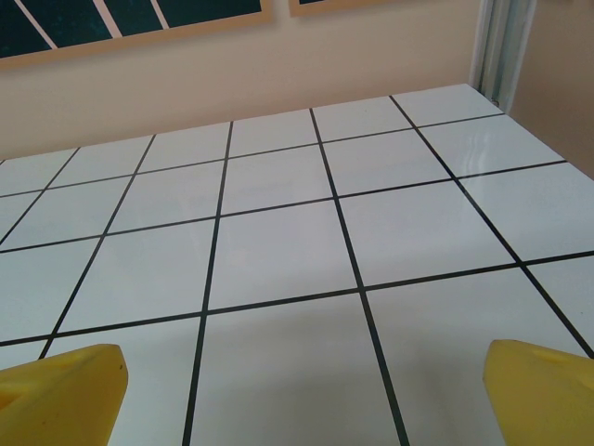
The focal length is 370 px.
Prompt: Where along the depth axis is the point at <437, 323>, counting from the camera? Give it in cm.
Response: Maybe 20.2 cm.

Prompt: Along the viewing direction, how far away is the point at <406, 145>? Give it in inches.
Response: It's 14.1 in away.

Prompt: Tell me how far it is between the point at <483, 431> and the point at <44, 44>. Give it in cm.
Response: Roughly 52.6 cm.

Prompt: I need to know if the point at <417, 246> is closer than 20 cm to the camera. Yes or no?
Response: No.

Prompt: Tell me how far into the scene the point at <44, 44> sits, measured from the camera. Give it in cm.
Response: I'd say 40.4 cm.

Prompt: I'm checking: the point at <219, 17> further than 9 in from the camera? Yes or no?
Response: Yes.

